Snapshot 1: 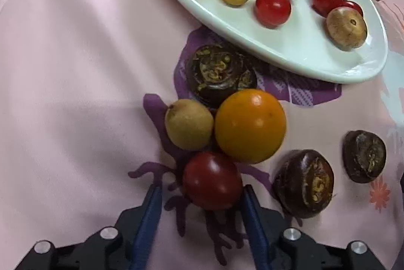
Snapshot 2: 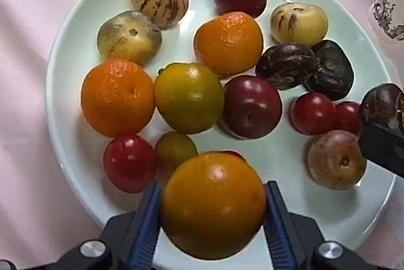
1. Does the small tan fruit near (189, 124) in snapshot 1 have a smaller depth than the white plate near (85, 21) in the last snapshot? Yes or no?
yes
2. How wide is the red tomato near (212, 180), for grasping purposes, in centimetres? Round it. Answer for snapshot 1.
3 cm
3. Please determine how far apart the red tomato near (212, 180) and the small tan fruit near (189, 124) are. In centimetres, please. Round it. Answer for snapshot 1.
3 cm
